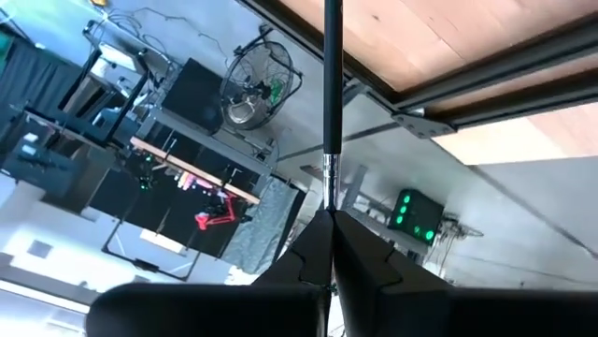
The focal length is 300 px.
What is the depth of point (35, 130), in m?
2.48
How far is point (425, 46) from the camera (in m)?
0.30
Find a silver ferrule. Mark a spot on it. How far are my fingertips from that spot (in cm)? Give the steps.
Where the fingertips would meet: at (329, 224), depth ≈ 11.0 cm
Silver ferrule: at (331, 158), depth ≈ 10.3 cm
Ahead = object depth - fingertip depth = 10.3 - 11.0 = -0.7 cm
Right of the fingertips ≈ 0.0 cm
Down from the fingertips ≈ -2.3 cm
Total distance = √(ahead² + right² + down²) = √((-0.7)² + 0.0² + (-2.3)²) = 2.4 cm
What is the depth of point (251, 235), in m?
4.48
